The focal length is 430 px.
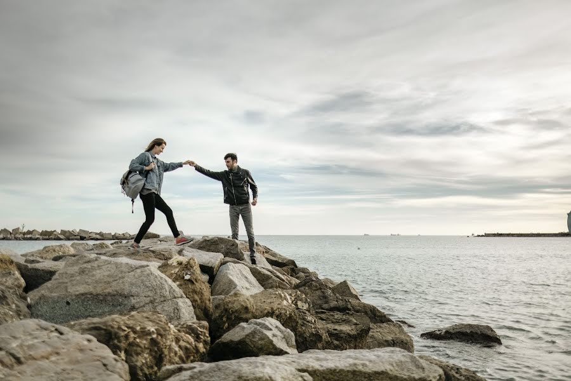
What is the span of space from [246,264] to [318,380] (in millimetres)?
6015

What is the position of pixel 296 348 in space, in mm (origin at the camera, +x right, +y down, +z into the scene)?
(168, 2393, 6461)

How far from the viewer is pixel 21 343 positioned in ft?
12.1

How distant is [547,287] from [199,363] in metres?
29.3

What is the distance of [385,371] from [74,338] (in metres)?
3.08

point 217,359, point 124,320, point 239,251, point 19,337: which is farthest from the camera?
point 239,251

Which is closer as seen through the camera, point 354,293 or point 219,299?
point 219,299

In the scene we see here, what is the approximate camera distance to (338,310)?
9.55 metres

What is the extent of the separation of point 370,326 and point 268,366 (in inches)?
232

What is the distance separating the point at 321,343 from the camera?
275 inches

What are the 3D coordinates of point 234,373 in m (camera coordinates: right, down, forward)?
(-0.44, 1.59, 3.70)

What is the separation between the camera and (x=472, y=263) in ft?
174

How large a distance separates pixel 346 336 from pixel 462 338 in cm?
663

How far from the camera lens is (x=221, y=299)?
6.76 m

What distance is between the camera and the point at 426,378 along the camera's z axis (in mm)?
4523

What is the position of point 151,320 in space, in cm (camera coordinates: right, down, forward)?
(-151, 147, 480)

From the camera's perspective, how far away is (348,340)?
7680 mm

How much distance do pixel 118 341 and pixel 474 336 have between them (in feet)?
37.0

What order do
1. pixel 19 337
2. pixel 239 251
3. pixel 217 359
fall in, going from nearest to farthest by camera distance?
1. pixel 19 337
2. pixel 217 359
3. pixel 239 251

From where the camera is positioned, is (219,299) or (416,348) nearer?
(219,299)

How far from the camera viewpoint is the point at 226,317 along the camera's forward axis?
638 cm

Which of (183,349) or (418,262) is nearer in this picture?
(183,349)

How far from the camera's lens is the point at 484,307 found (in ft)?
63.3
